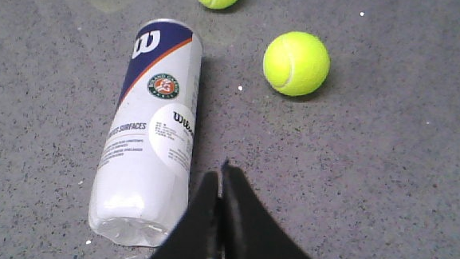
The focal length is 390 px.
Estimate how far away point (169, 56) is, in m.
0.369
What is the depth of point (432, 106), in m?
0.400
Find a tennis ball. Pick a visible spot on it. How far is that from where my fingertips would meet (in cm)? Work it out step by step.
Where the fingertips would meet: at (226, 199), depth ≈ 11.7 cm
Tennis ball: at (296, 60), depth ≈ 37.8 cm
Ahead = object depth - fingertip depth = 37.8 - 11.7 = 26.1 cm
Right of the fingertips ≈ 7.5 cm
Down from the fingertips ≈ -6.2 cm
Total distance = √(ahead² + right² + down²) = √(26.1² + 7.5² + (-6.2)²) = 27.9 cm
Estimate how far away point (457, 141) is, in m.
0.370
